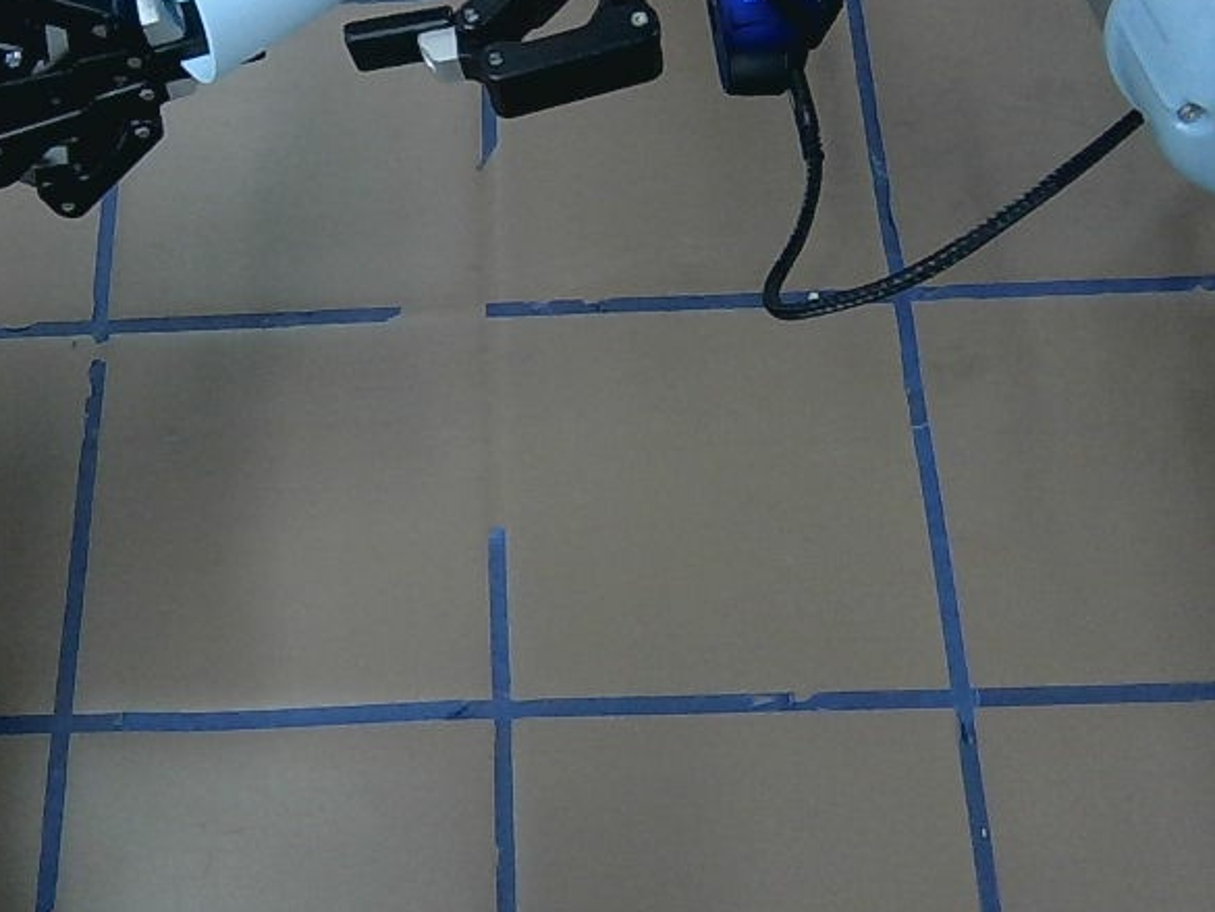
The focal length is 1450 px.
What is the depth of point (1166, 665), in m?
0.775
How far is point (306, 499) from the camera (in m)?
0.837
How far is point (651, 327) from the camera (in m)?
0.871
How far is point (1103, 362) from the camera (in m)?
0.850
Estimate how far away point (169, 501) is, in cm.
84.3
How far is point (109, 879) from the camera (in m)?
0.762
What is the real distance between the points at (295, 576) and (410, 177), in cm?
26.5
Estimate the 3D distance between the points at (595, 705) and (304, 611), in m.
0.169
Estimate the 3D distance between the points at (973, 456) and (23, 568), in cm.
54.8
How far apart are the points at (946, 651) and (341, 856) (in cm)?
34.2
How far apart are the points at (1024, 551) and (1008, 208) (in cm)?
21.1
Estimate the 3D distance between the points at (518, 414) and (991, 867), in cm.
34.6
